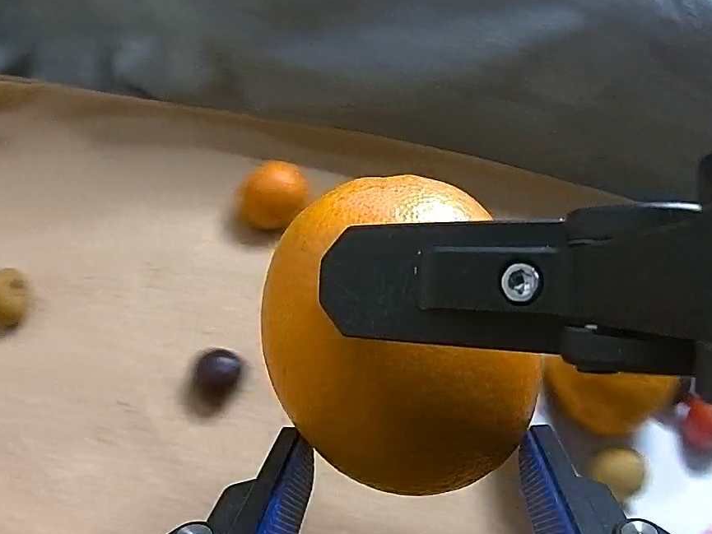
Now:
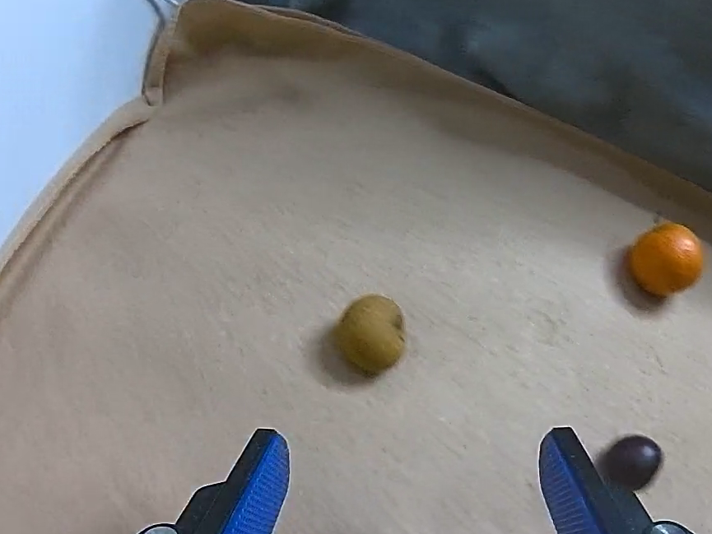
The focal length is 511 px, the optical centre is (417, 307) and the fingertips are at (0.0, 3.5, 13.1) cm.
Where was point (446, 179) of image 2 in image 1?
[90, 178]
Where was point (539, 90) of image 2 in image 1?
[169, 86]
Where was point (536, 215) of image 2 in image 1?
[160, 189]
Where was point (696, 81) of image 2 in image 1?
[279, 32]
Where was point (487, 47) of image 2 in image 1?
[128, 63]
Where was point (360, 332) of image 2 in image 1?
out of view
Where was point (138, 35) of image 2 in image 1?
out of view
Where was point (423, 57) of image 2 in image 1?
[82, 86]
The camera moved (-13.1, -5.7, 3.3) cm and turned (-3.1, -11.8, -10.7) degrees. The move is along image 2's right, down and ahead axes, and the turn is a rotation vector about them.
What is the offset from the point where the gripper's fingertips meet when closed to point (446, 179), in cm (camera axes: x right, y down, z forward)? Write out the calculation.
Match in image 1: (90, 178)
Lens distortion: too large to triangulate
Depth ≈ 23.7 cm
Right of the camera ≈ 1.4 cm
Down from the camera ≈ -6.1 cm
From the fingertips = (right, down, depth) - fingertips = (1.4, -6.1, 23.7) - (0.0, 3.5, 13.1) = (1.4, -9.6, 10.6) cm
Between the fingers? no
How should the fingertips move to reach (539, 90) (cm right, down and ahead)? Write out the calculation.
Match in image 1: (169, 86)
Lens distortion: too large to triangulate
Depth ≈ 24.7 cm
Right of the camera ≈ 6.4 cm
Down from the camera ≈ -11.4 cm
From the fingertips = (right, down, depth) - fingertips = (6.4, -11.4, 24.7) - (0.0, 3.5, 13.1) = (6.4, -14.9, 11.6) cm
Between the fingers? no
